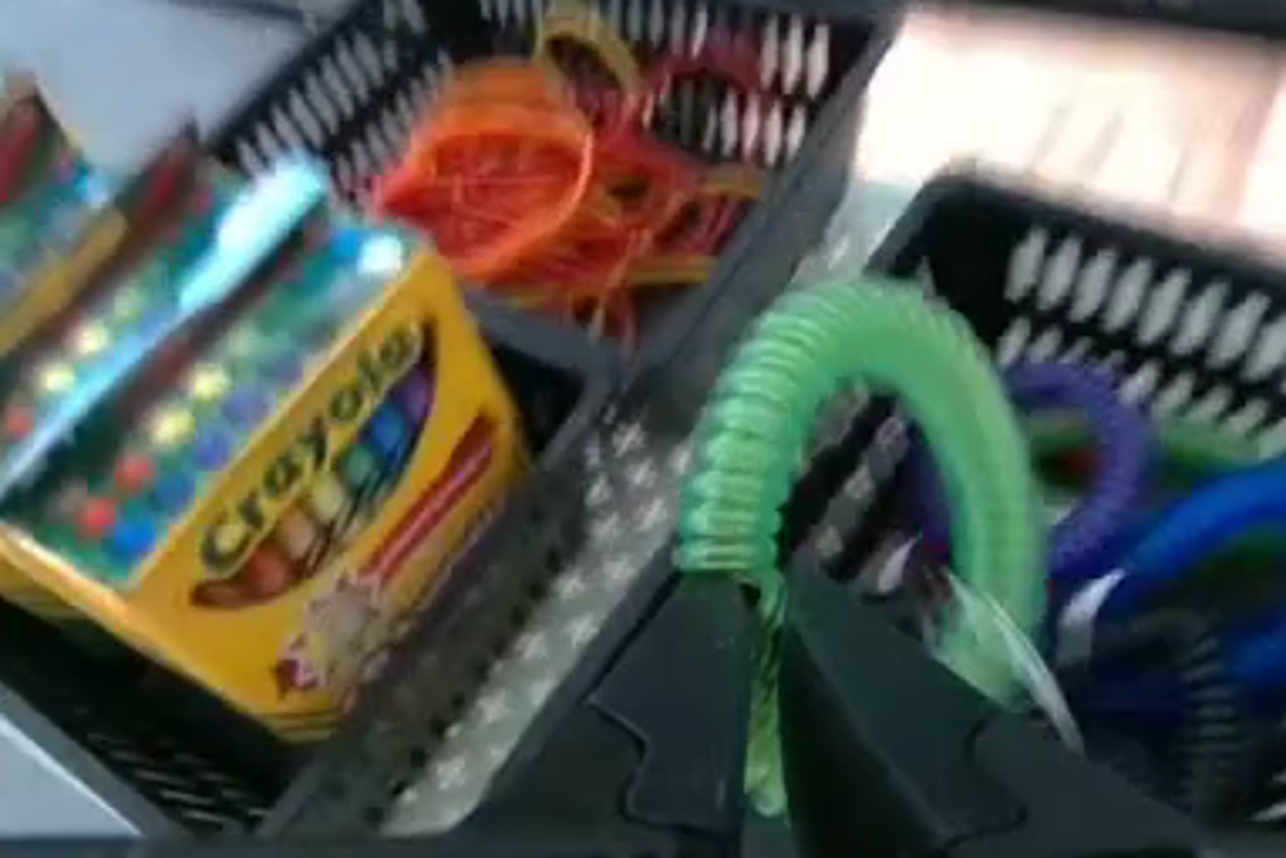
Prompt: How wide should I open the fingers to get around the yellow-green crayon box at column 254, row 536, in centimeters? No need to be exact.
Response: About 8 cm.

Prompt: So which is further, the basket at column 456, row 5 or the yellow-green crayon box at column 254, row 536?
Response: The basket.

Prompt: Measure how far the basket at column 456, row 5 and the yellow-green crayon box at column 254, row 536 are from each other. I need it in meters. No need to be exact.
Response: About 0.21 m.

